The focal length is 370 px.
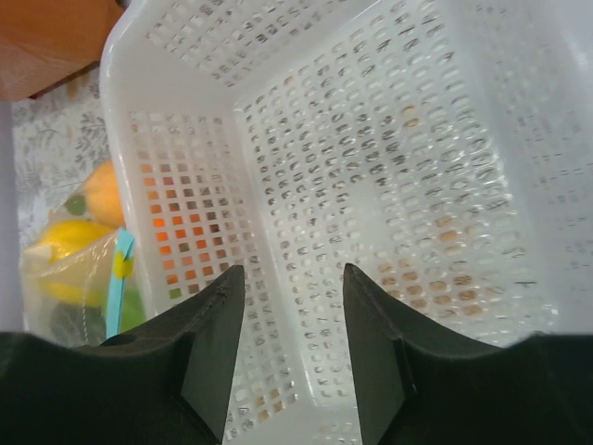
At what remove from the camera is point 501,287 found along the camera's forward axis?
214mm

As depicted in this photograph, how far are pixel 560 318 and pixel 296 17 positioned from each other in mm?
251

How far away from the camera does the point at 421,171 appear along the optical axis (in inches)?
9.30

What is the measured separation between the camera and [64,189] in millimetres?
550

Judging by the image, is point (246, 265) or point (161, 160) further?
point (246, 265)

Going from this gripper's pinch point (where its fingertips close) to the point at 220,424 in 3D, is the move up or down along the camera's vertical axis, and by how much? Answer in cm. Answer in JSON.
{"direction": "down", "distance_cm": 3.8}

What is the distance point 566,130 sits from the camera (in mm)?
191

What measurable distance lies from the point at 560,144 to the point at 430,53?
93 mm

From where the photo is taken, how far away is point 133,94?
10.60 inches

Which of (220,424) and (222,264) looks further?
(222,264)

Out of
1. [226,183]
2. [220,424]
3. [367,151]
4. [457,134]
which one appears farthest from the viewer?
[226,183]

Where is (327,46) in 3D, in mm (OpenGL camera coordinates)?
(23, 133, -268)

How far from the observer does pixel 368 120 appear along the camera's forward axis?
10.05 inches

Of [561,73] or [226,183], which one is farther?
[226,183]

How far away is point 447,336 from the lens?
7.8 cm

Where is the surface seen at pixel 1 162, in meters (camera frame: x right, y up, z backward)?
(-0.554, 0.120, -0.674)

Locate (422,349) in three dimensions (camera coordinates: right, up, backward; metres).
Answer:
(0.023, -0.023, -0.067)

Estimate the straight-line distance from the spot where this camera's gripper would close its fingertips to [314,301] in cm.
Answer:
15.0

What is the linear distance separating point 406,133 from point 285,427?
0.237m

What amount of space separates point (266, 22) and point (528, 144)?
0.616 feet

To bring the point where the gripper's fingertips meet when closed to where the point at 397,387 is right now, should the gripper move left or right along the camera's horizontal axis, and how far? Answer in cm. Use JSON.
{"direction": "right", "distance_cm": 2.1}

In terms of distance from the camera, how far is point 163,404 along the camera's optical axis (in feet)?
0.203

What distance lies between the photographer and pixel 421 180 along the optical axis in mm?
237

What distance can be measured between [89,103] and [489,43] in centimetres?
48.6

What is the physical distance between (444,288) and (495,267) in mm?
33

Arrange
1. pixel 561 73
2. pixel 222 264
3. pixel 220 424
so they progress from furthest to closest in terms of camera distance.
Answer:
pixel 222 264 → pixel 561 73 → pixel 220 424

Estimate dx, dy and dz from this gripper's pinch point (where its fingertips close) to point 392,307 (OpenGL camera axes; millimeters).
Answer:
(27, -3, 51)
